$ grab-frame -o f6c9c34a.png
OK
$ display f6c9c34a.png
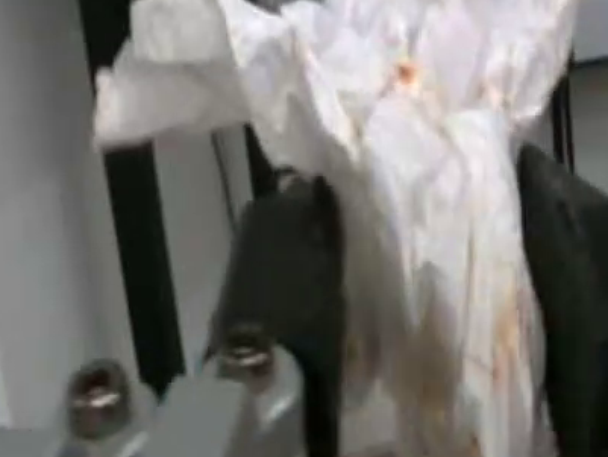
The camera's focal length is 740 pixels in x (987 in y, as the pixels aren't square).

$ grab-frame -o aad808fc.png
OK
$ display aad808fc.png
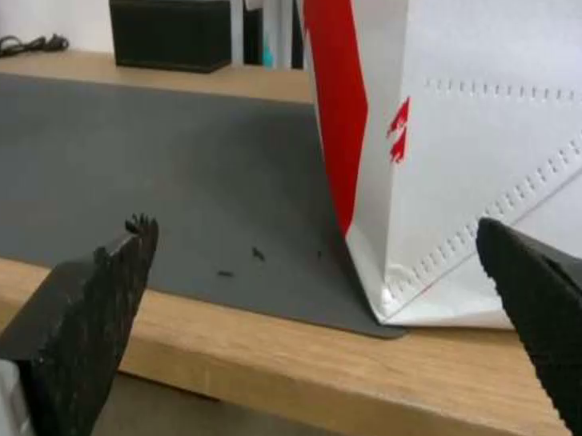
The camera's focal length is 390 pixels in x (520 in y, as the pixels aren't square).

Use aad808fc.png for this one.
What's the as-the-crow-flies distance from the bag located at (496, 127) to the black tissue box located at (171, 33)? I get 66.5 cm.
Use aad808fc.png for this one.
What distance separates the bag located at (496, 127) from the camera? Maybe 19.1 cm.
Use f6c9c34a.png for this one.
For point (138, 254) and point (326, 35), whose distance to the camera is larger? Point (138, 254), by depth.
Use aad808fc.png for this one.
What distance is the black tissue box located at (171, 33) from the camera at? The camera is 72.7 cm from the black tissue box located at (171, 33).
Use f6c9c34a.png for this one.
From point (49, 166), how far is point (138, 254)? 11.6 cm
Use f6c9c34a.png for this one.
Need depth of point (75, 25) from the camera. About 84.7 cm from the camera.
